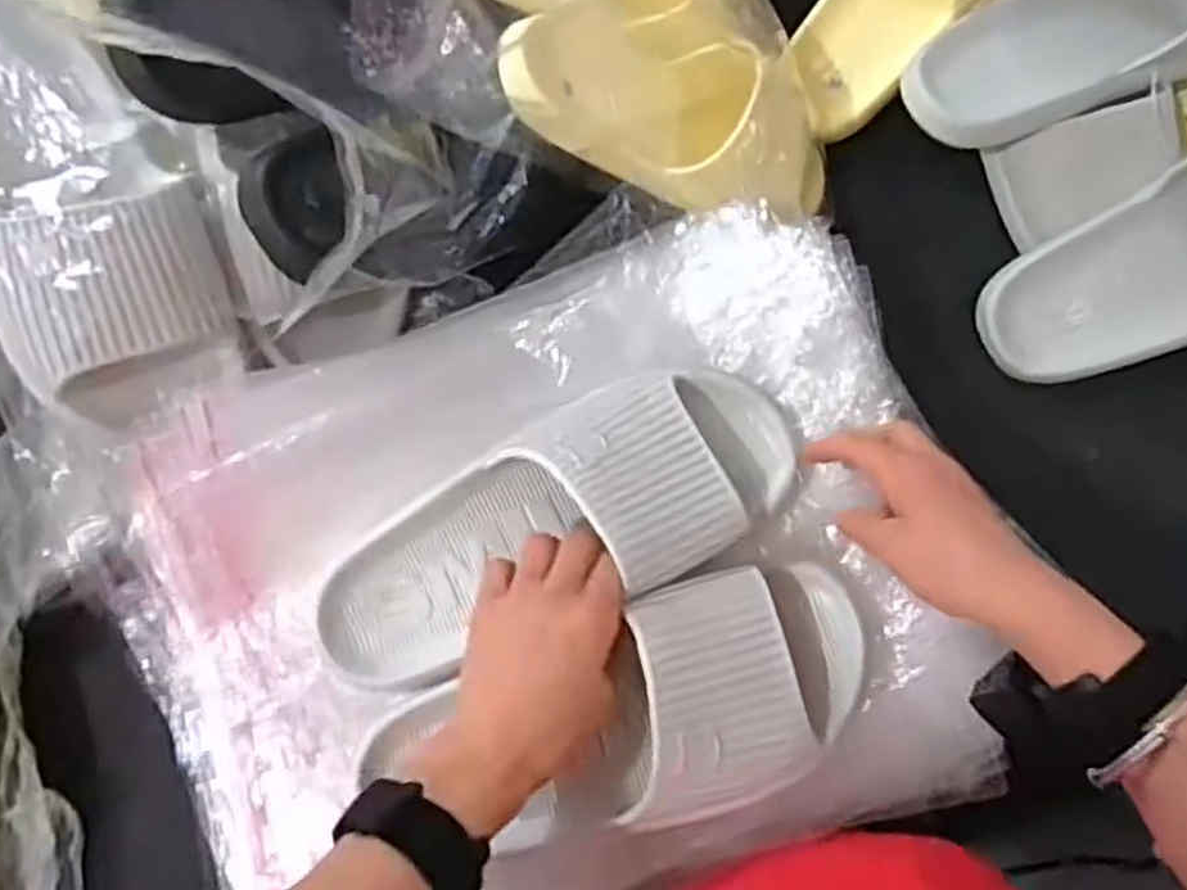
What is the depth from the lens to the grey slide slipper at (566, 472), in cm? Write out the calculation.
Opposite edges: (320, 645), (782, 414)
Actual size across the line of sight ≈ 26.9 cm
Size in pixels = √((782 - 320)² + (645 - 414)²) = 517 px
Focal length ≈ 930 px
Distance = focal length × actual size / size in pixels = 930 × 26.9 / 517 = 48.4 cm
